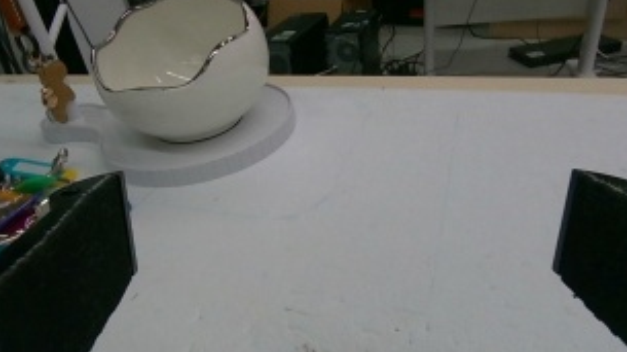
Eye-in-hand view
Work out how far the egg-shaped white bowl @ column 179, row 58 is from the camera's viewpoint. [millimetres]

Approx. 391 mm

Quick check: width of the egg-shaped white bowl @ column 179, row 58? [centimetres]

Approx. 12.3 cm

